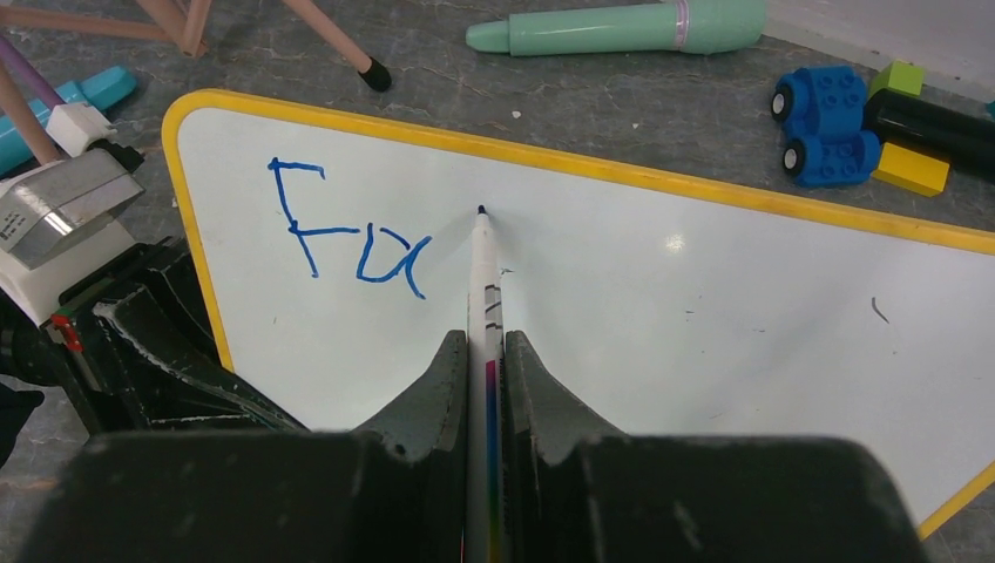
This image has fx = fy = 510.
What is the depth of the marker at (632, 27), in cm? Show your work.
Physical size ≈ 23.3 cm
Opposite edges: (468, 29), (763, 26)
Size in the image = sqrt((763 - 468)^2 + (29 - 26)^2) = 295 px
Distance = focal length * physical size / size in the image = 510 * 23.3 / 295 = 40.3 cm
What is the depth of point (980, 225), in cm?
39.0
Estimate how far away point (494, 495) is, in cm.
9.5
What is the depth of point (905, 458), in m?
0.210
